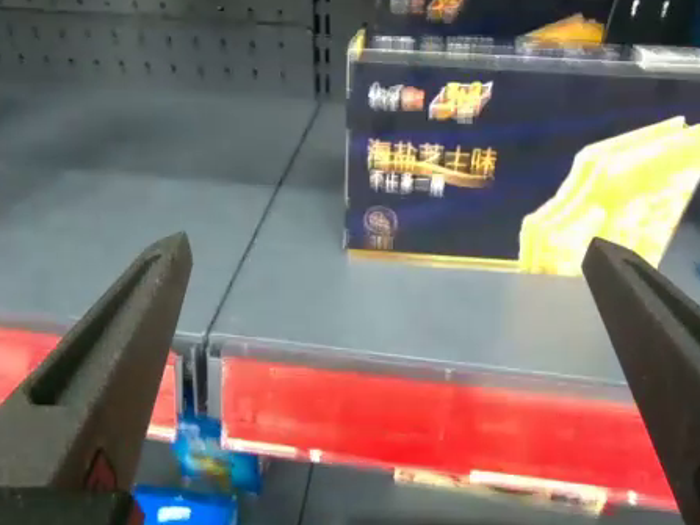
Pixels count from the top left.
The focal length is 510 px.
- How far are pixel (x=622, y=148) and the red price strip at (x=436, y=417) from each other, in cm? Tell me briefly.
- 14 centimeters or so.
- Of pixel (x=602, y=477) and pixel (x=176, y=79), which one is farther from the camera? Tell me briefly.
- I'd go with pixel (x=176, y=79).
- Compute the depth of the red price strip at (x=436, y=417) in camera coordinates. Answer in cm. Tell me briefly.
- Close to 21 centimeters.
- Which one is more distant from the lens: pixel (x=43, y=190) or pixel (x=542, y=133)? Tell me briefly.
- It would be pixel (x=43, y=190).
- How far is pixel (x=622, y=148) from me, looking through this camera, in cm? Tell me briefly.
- About 22 centimeters.
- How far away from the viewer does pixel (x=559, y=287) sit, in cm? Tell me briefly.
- Its depth is about 26 centimeters.
